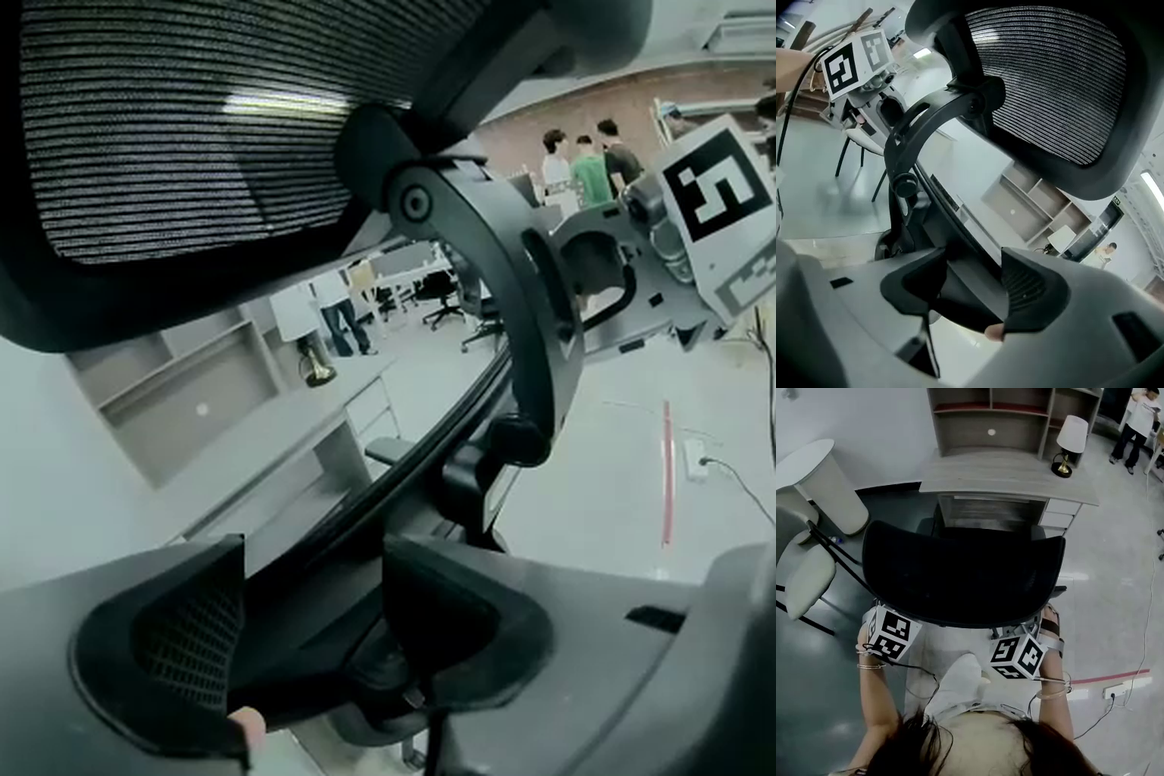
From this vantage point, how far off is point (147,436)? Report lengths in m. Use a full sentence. Along the camera's viewing axis, point (147,436) is 0.79 metres out.
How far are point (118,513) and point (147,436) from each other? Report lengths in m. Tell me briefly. Straight-line distance, point (118,513) to point (147,436): 0.30 metres.
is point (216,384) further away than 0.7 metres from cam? yes
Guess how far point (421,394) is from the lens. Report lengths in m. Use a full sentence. The camera depth at point (421,394) is 2.26 metres.
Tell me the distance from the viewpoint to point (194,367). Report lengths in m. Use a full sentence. The camera's distance to point (194,367) comes out to 0.92 metres.
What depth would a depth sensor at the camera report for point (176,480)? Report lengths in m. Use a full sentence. Point (176,480) is at a depth of 0.77 metres.
